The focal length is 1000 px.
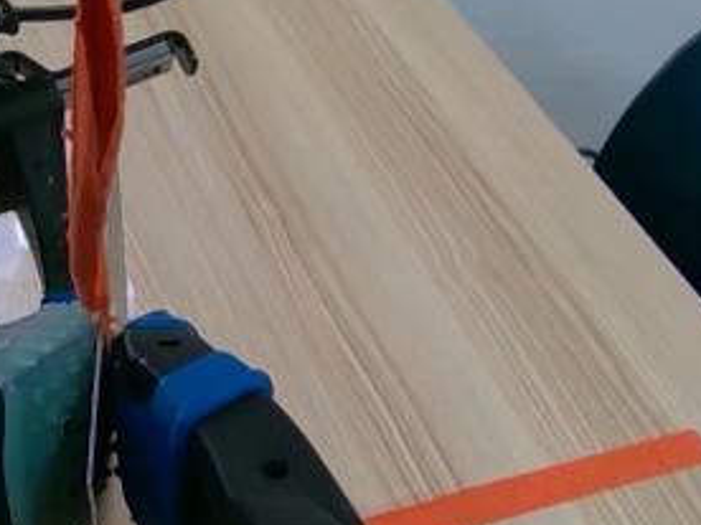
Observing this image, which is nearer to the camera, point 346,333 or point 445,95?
point 346,333

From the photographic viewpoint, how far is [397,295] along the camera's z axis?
0.566 meters

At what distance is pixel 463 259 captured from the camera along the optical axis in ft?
1.954

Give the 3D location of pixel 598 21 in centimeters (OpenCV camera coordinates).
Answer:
(25.3, -25.0, 109.9)

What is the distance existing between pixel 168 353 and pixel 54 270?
17.9cm

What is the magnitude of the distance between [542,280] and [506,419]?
0.350ft

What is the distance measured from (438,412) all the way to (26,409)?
42.8 centimetres

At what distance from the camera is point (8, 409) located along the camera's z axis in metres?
0.095

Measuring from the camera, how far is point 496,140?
67.8 cm

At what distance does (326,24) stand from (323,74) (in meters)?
0.061

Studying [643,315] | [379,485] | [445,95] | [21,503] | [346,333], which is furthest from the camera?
[445,95]

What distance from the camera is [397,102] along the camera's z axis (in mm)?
687

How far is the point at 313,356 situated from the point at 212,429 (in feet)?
1.419

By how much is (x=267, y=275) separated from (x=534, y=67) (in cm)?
68.3

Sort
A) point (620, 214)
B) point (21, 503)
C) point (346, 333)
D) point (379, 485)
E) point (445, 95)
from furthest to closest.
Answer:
point (445, 95) > point (620, 214) > point (346, 333) > point (379, 485) > point (21, 503)

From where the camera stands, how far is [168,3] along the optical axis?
722mm

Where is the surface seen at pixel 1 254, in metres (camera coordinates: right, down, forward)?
(-0.188, -0.005, 0.519)

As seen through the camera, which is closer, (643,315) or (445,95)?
(643,315)

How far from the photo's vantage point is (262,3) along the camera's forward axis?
741 mm

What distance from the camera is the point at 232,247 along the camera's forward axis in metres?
0.569

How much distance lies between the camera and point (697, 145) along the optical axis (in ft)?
2.507

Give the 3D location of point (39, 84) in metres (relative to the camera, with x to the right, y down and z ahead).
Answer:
(-0.088, -0.051, 0.276)

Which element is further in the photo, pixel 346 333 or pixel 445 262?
pixel 445 262
